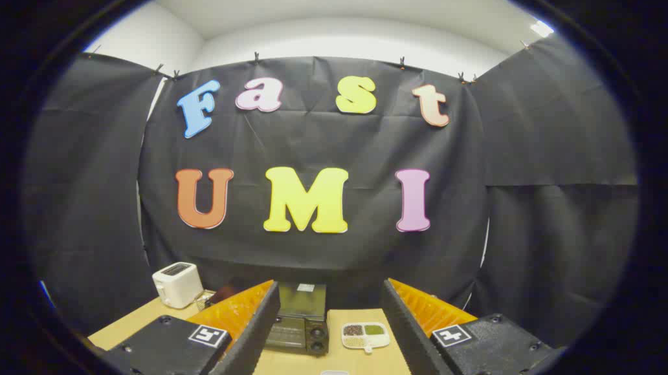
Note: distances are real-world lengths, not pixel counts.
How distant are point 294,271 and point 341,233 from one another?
269 millimetres

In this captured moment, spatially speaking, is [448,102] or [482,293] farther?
[448,102]

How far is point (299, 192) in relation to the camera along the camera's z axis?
864 millimetres

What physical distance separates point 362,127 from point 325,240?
0.586 metres

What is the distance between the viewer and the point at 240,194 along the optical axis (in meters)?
0.840

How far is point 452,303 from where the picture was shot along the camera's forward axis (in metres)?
0.776

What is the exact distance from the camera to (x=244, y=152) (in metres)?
0.866

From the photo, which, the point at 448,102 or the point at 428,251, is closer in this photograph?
the point at 428,251

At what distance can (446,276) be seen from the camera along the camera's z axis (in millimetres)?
799

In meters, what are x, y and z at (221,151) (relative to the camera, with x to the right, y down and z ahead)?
(-0.523, -0.201, 0.857)

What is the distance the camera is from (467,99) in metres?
0.920

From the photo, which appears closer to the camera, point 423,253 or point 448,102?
point 423,253

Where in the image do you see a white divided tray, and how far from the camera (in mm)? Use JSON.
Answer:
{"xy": [365, 335], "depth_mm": 505}

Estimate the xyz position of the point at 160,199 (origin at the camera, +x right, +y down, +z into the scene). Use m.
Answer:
(-0.887, 0.047, 0.787)

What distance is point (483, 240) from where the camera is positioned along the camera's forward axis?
813 millimetres

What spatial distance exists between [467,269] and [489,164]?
0.616m

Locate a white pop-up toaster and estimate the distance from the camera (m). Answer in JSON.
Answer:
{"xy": [177, 284], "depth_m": 0.524}

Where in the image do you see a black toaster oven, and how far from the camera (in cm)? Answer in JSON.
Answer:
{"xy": [298, 324], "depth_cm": 39.3}

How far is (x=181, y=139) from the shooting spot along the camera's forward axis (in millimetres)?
843

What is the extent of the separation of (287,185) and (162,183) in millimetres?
691
